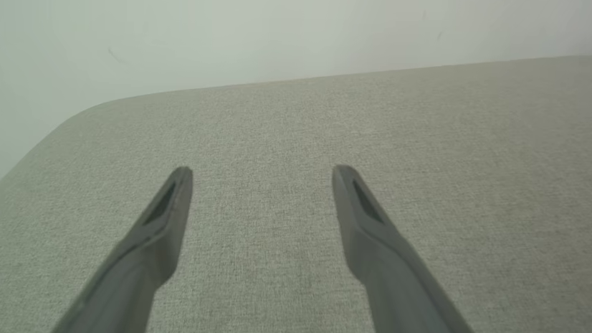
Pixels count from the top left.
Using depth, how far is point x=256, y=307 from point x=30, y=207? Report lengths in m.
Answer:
0.237 m.
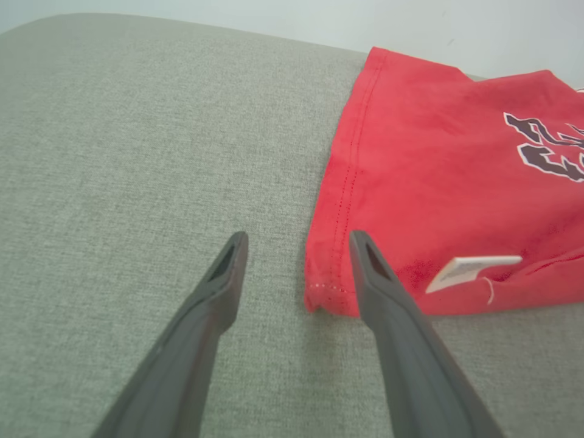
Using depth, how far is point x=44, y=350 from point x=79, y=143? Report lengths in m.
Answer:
0.125 m.
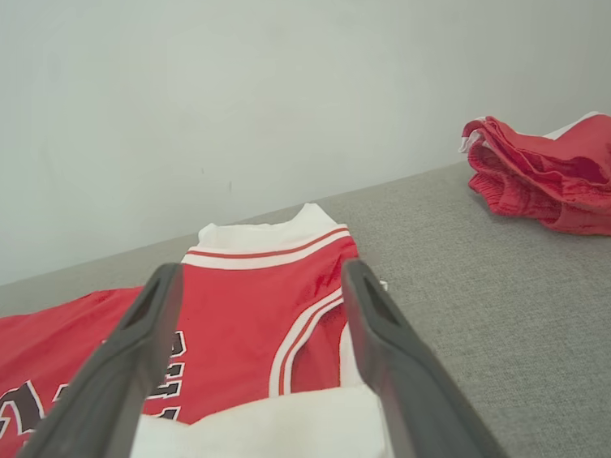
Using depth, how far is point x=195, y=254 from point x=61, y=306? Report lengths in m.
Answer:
0.155 m.
